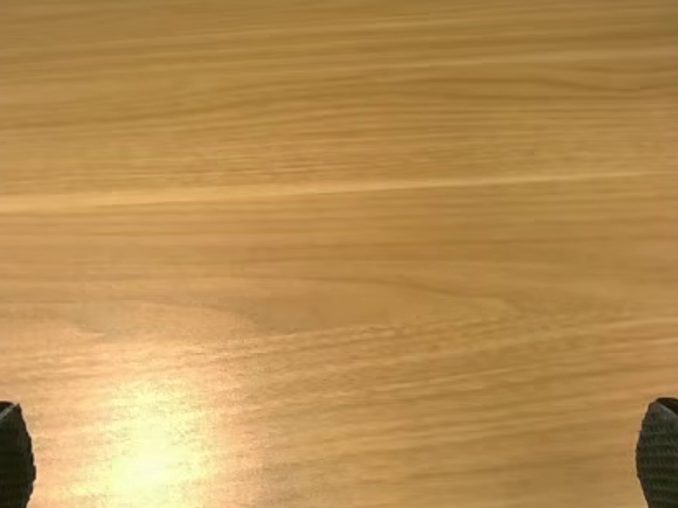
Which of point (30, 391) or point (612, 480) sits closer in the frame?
point (612, 480)

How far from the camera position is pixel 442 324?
10.04 inches

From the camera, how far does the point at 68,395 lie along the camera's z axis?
9.17 inches

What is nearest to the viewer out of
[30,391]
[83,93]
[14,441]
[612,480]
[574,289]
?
[14,441]

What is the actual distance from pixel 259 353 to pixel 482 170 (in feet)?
0.481

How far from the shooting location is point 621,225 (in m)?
0.293

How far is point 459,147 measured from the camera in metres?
0.330

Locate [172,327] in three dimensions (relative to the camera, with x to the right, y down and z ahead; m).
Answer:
(-0.065, 0.028, 0.253)

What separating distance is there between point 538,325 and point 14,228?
232 millimetres

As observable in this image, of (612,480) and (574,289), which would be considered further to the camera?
(574,289)

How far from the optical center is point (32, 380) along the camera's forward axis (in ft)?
0.776

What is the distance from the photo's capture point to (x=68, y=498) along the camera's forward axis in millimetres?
208

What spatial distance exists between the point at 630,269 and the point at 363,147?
0.138m

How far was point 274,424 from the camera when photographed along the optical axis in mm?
226

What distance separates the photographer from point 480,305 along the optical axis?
261mm

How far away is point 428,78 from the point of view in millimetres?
374

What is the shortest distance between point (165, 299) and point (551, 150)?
0.203 meters

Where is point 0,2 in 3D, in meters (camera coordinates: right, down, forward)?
(-0.239, -0.177, 0.439)

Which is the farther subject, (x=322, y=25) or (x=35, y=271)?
(x=322, y=25)

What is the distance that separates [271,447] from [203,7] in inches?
12.80

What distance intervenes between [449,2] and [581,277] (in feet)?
0.824

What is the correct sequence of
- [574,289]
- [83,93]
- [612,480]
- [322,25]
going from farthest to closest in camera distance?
[322,25] > [83,93] > [574,289] > [612,480]

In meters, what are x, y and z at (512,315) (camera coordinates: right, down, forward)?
(0.068, 0.024, 0.258)
